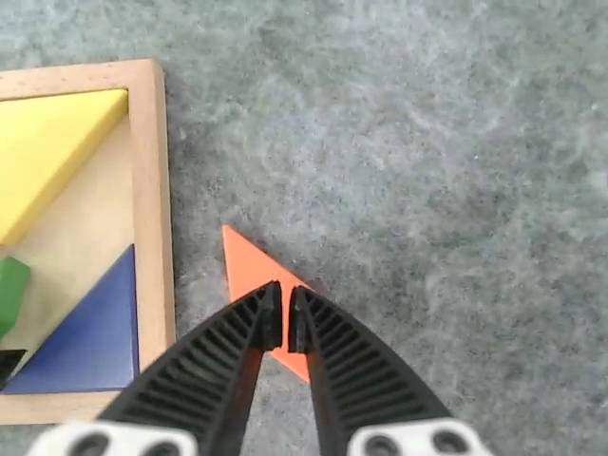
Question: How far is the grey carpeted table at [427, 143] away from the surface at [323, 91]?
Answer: 0.042 meters

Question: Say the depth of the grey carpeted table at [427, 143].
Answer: 0.153 meters

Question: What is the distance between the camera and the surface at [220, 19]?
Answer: 0.160 meters

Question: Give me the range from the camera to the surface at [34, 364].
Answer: 0.147 meters

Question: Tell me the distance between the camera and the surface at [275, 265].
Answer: 0.145 meters

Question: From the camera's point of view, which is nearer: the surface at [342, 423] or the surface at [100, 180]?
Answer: the surface at [342, 423]

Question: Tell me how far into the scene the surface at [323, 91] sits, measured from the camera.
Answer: 0.157 meters

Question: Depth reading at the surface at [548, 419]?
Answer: 0.145 meters

